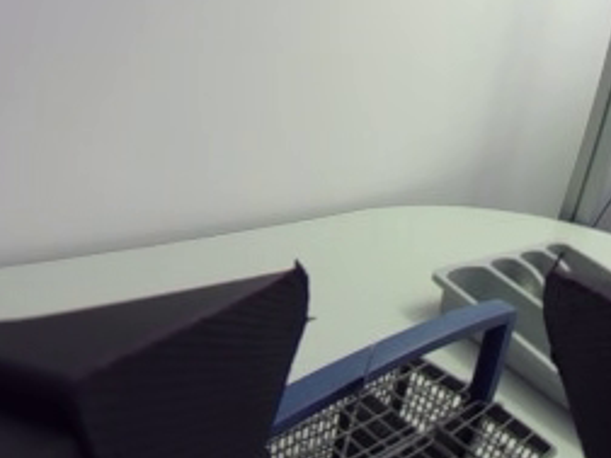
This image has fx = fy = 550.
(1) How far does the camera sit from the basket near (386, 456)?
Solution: 32.6 cm
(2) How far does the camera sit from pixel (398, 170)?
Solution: 100.7 cm
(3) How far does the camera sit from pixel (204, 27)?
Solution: 67.2 cm
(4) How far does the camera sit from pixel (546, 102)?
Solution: 120.3 cm
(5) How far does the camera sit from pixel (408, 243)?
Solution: 87.0 cm
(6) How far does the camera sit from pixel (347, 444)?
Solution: 33.4 cm
